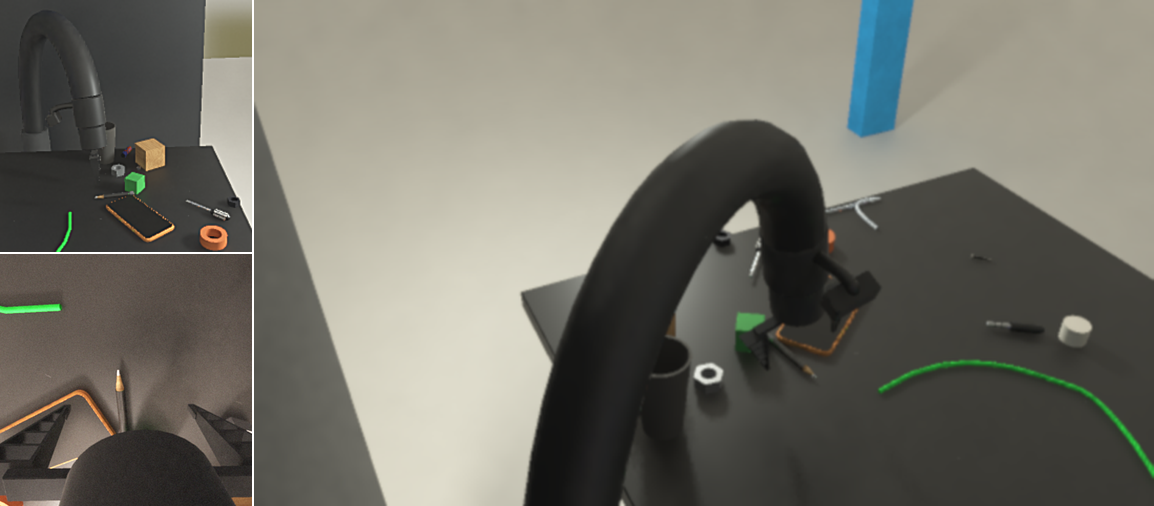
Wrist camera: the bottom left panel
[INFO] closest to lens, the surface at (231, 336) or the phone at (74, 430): The surface at (231, 336).
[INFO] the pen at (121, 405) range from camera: 0.207 m.
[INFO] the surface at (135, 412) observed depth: 0.219 m.
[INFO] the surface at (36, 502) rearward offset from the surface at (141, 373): 0.114 m.
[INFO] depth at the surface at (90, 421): 0.223 m.
